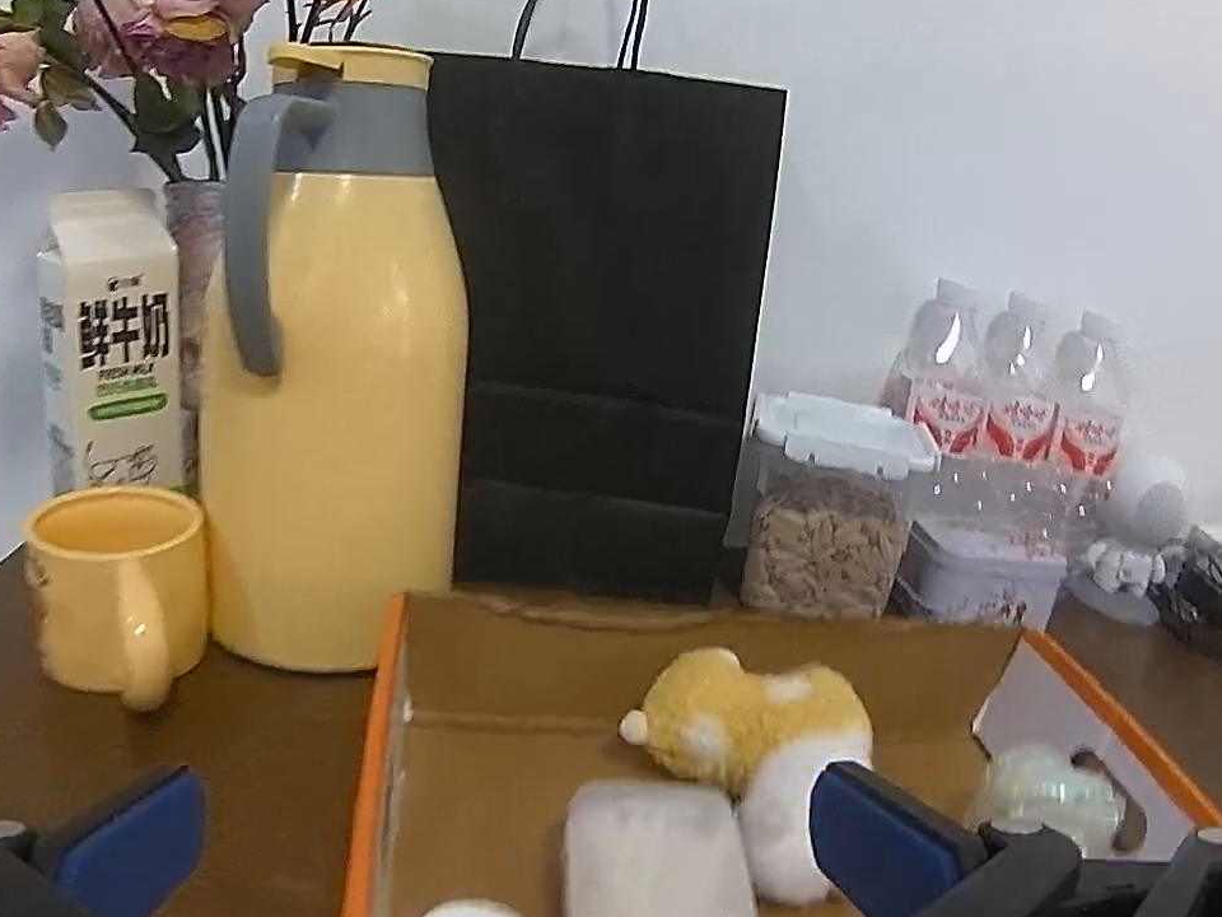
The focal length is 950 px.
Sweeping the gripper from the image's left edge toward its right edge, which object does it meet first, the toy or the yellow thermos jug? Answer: The yellow thermos jug.
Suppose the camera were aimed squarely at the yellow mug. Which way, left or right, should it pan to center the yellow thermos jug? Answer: Right.
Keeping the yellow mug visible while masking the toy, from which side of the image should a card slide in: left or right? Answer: Right.
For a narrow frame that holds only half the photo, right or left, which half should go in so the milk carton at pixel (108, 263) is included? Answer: Left.
